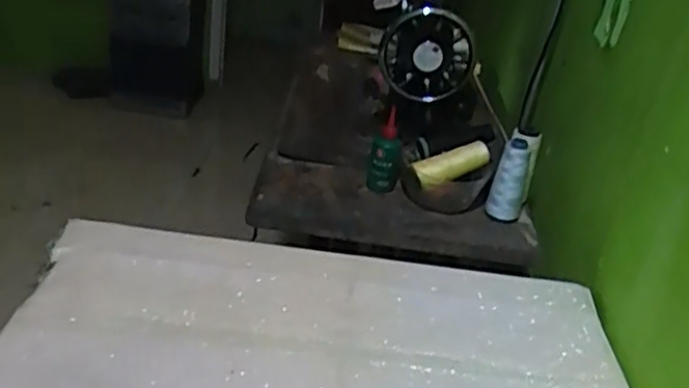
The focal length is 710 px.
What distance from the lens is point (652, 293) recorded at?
686mm

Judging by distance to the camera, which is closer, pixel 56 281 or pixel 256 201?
pixel 56 281

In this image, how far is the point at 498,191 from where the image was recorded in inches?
36.61

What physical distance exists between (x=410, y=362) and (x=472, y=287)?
0.137 m

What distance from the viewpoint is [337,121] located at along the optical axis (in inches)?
43.65

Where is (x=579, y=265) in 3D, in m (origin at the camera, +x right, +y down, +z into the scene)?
(0.289, 0.087, 0.869)

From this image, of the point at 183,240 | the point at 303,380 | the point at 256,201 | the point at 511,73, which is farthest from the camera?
the point at 511,73

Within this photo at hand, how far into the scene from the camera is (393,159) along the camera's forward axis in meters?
0.956

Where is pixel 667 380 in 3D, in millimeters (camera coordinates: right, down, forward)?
(288, 166, 629)

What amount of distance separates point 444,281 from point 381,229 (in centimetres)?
15.2

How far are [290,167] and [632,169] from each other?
0.459 meters

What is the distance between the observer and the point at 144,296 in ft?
2.363

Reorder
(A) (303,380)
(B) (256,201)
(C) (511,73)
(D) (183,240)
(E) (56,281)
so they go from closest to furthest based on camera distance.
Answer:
(A) (303,380) < (E) (56,281) < (D) (183,240) < (B) (256,201) < (C) (511,73)

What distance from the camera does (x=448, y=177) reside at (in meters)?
0.937

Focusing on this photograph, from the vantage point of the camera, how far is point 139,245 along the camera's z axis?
79.6cm

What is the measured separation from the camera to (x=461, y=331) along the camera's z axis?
72.4 centimetres

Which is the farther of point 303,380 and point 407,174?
point 407,174

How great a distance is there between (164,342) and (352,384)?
183 mm

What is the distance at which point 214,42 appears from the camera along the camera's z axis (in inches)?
89.51

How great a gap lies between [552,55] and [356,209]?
38.2 centimetres

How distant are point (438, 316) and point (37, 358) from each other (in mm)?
389

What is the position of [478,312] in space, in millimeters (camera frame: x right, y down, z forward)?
(143, 126, 750)

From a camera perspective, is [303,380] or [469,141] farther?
[469,141]
